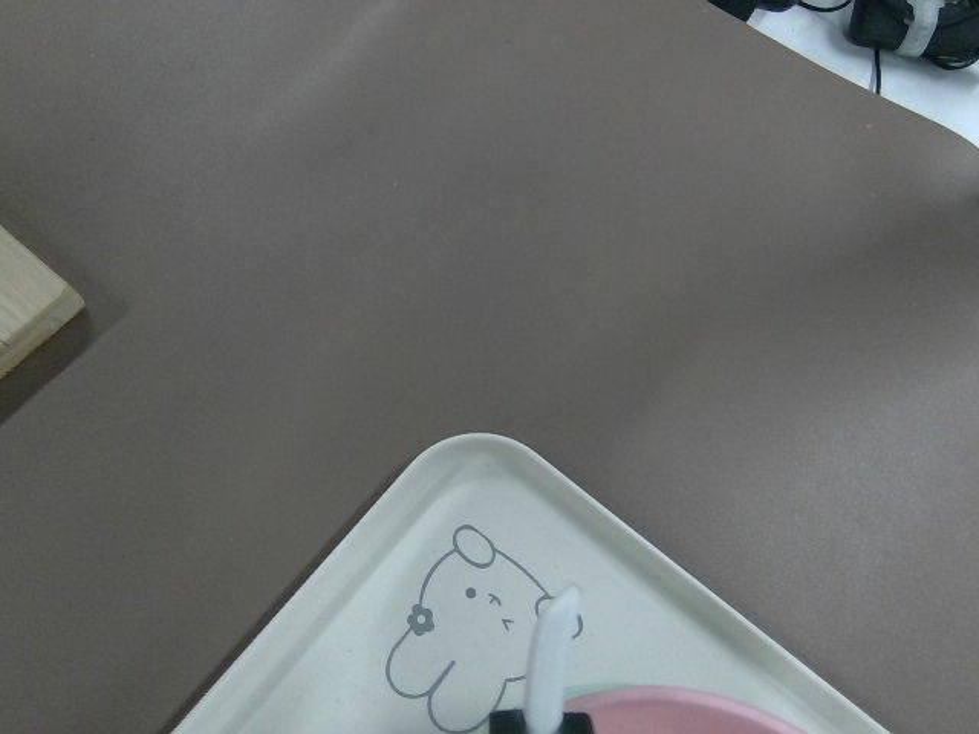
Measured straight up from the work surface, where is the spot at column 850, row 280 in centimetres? 0.0 cm
